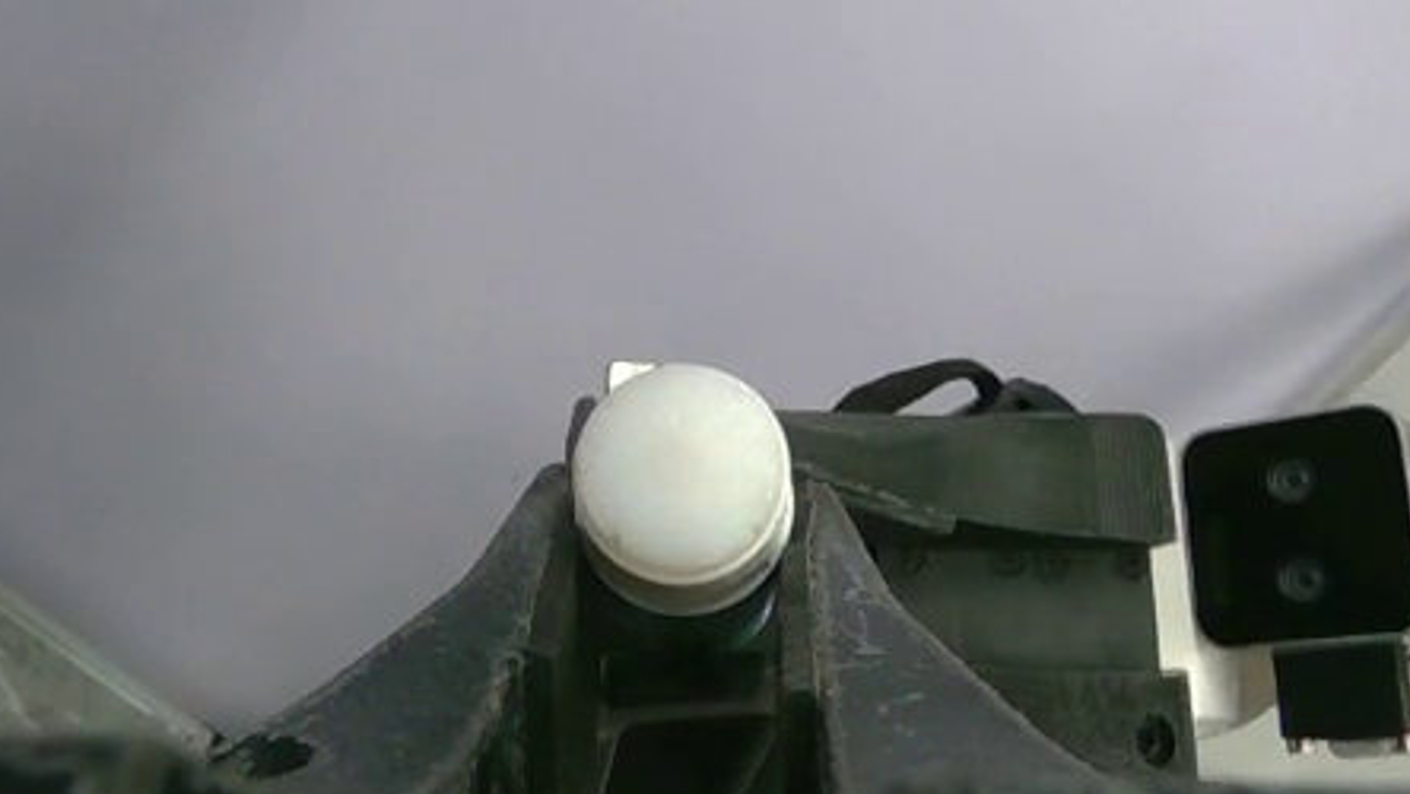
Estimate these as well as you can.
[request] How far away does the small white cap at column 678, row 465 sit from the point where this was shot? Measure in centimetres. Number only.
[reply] 11.0
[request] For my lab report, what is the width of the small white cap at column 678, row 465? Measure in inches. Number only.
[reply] 0.7
